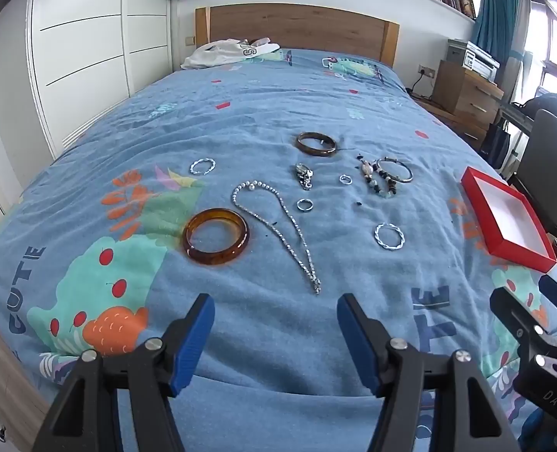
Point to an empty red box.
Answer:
(507, 217)

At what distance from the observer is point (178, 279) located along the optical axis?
0.707ft

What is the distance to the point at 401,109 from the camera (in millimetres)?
728

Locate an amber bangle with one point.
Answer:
(216,235)

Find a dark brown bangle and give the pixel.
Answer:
(316,143)

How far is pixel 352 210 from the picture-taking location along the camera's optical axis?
294mm

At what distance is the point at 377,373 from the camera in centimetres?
6.2

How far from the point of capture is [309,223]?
279 millimetres

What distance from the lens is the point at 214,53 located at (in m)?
1.176

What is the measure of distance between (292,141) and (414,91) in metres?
1.940

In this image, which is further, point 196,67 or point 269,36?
point 269,36

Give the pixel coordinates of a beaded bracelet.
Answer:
(379, 179)

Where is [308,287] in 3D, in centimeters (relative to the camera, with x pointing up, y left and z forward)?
(-5.8, -2.9, 21.9)

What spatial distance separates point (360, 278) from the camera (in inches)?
8.90

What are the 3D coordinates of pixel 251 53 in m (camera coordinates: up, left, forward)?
(1.056, 0.162, 1.157)

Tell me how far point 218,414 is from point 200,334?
101mm

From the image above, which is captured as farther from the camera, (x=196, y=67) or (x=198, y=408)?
(x=196, y=67)

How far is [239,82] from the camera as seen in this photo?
781mm

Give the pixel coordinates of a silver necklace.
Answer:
(279,222)

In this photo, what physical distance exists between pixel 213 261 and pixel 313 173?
20.0 cm

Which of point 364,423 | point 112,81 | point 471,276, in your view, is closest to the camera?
point 364,423

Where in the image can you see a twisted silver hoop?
(389, 236)

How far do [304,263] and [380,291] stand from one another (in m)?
0.085
